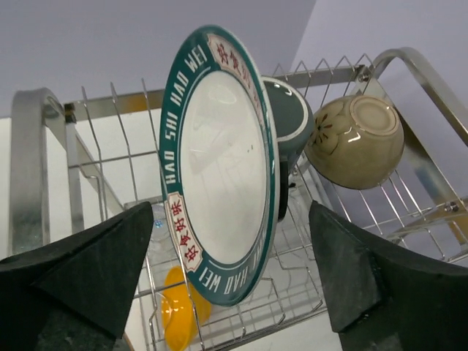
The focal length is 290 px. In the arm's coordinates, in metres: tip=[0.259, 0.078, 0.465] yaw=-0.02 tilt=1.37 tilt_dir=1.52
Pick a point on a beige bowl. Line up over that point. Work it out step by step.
Beige bowl: pixel (355, 146)
Spot straight below the gripper: (218, 248)
Gap right in the picture ≈ 0.130 m
Gap up in the picture ≈ 0.105 m
Picture right, in the arm's axes = (cos(yaw), sin(yaw)) = (cos(-0.02), sin(-0.02)) = (1.000, -0.020)
Picture up, in the arm's axes = (-sin(yaw), cos(yaw)) = (0.020, 1.000)
Move = gap right × picture right + gap up × picture up = 0.130 × (1.000, -0.020) + 0.105 × (0.020, 1.000) = (0.132, 0.102) m
Goal = tip + move = (0.259, 0.078) + (0.132, 0.102) = (0.391, 0.180) m
Length of the move = √(0.132² + 0.102²) = 0.167 m
Lined up already (within 0.02 m)? 0.167 ≥ 0.02, so no
